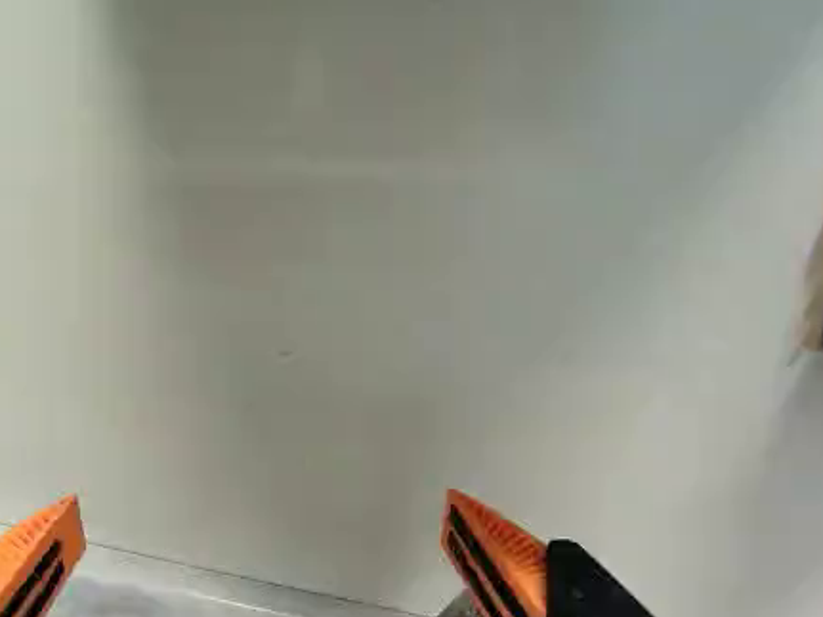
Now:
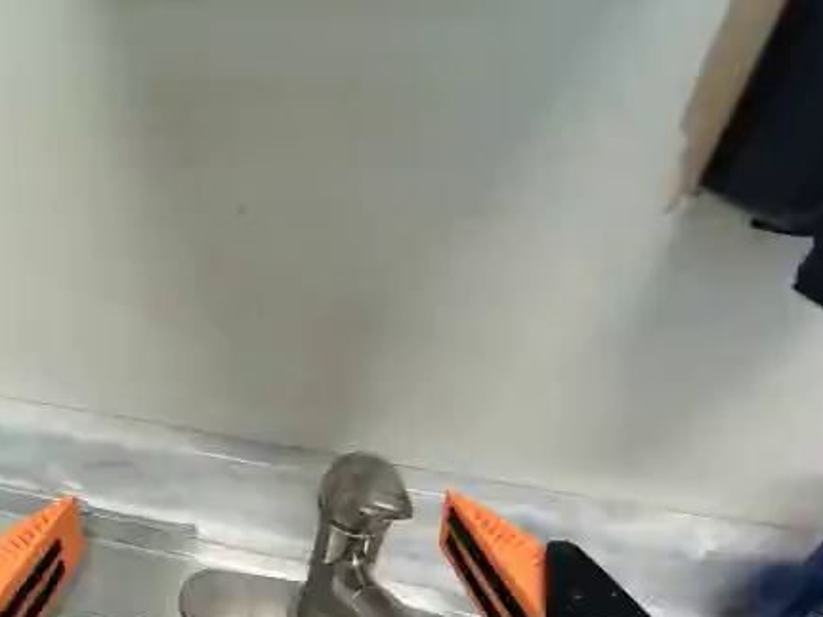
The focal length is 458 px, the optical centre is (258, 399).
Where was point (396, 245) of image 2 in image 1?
[470, 388]
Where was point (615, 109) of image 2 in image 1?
[732, 257]
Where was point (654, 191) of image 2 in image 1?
[776, 343]
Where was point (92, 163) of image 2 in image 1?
[129, 293]
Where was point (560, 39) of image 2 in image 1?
[669, 184]
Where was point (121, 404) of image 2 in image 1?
[137, 539]
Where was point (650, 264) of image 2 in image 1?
[771, 419]
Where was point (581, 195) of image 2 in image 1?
[691, 344]
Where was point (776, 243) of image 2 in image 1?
out of view
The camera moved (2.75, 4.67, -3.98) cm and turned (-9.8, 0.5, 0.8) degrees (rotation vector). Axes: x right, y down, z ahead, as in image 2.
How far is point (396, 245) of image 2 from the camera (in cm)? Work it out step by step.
Match in image 1: (470, 388)
Lens distortion: small
With the camera's turn undone = (470, 388) rotated by (9.8, -0.5, -0.8) degrees = (469, 306)
Parallax in x = 469 - 396 = 73 px
Pixels from centre = 469 - 258 = 211 px
Depth = (focal length * move right - pixels from centre * move ahead) / parallax = (458 * 2.75 - 211 * (-3.98)) / 73 = (1259.5 - (-839.78)) / 73 = 2099.28 / 73 = 28.8 cm
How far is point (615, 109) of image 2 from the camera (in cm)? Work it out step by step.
Match in image 1: (732, 257)
Lens distortion: too large to triangulate
Depth ~ 22.4 cm
